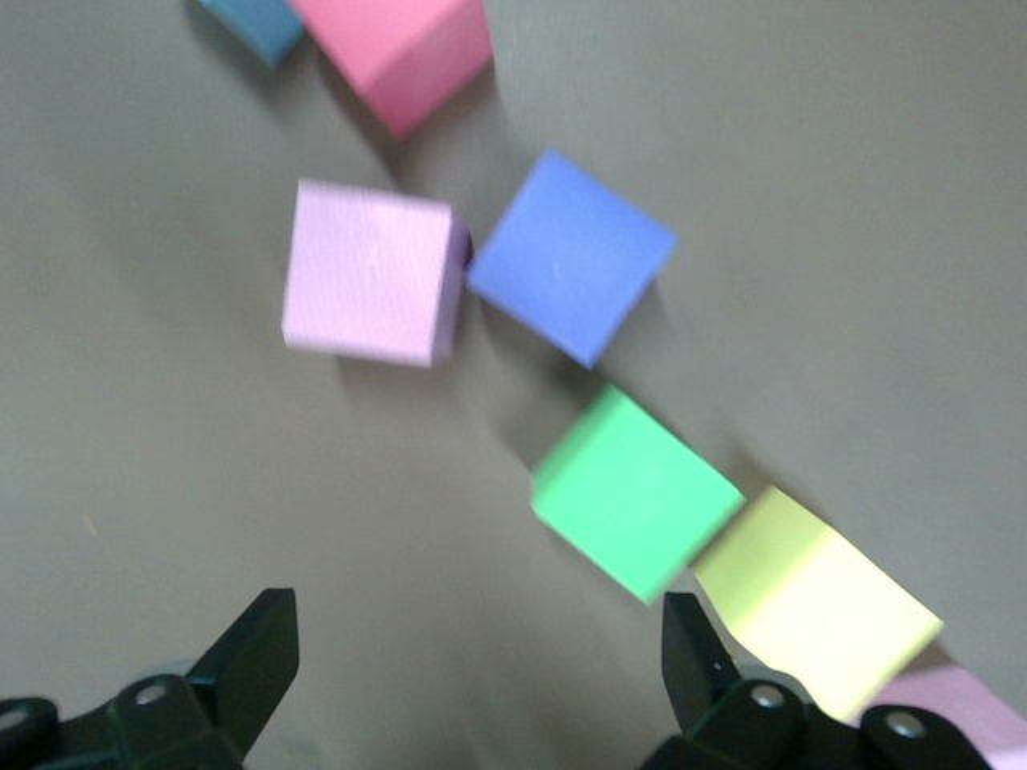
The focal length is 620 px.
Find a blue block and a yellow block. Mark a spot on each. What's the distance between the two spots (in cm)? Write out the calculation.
Blue block: at (572, 255), depth ≈ 24.0 cm
Yellow block: at (793, 589), depth ≈ 25.0 cm
Difference across the image ≈ 16.1 cm
Depth difference = 25.0 − 24.0 = 1.0 cm
Distance = √(difference across the image² + depth difference²) = √(16.1² + 1.0²) = 16.1 cm
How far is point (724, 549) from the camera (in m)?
0.306
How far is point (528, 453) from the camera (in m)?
0.309
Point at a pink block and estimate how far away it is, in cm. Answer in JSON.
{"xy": [405, 55], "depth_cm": 23.7}
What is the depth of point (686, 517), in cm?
25.1
